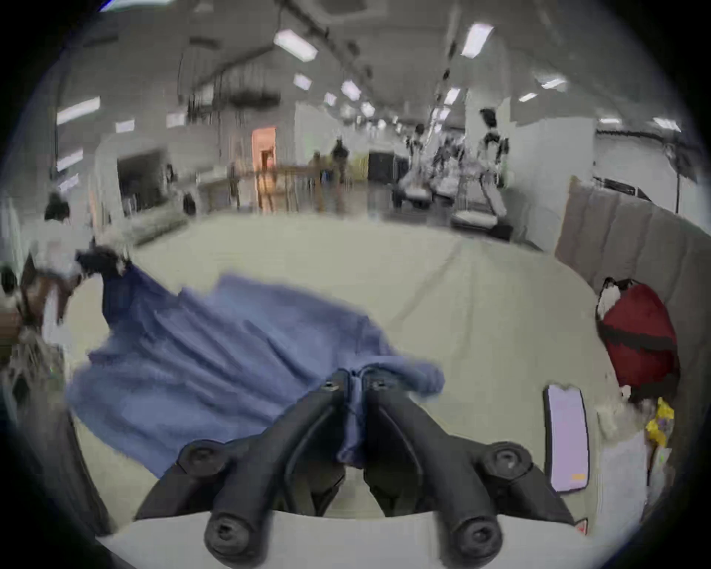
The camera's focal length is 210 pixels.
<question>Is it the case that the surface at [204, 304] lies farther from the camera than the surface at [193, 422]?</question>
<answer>Yes</answer>
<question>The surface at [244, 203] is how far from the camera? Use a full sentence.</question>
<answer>The surface at [244, 203] lies at roughly 362.9 cm from the camera.</answer>
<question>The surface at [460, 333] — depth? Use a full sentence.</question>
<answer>Looking through the camera, the surface at [460, 333] is about 30.1 cm away.</answer>
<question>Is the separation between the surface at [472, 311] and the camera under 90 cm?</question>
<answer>Yes</answer>
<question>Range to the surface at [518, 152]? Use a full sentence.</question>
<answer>The surface at [518, 152] appears at a camera distance of 217.2 cm.</answer>
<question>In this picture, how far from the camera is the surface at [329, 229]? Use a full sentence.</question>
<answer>The surface at [329, 229] has a depth from the camera of 78.3 cm.</answer>
